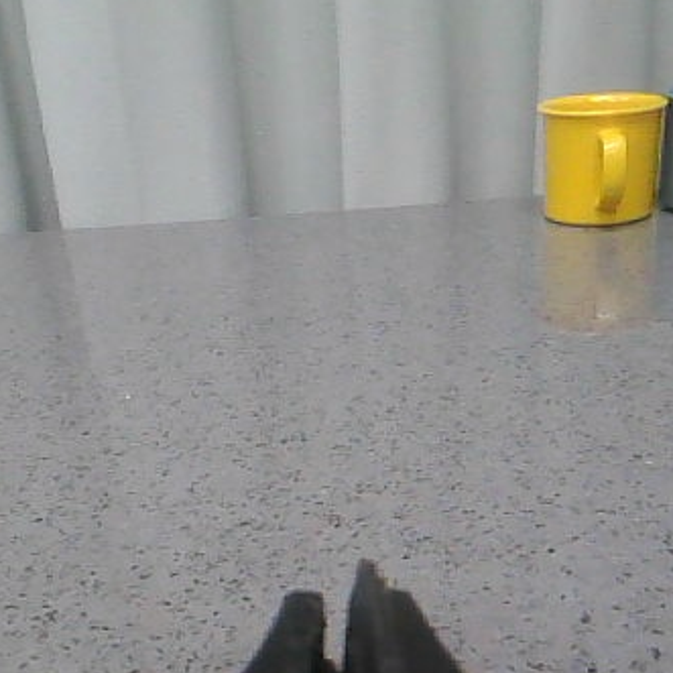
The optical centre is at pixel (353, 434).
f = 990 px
Query: Using a camera-centered coordinate system with x right, y down, z forward, where is the yellow mug, in centimeters?
Result: (14.4, -17.3, 57.8)
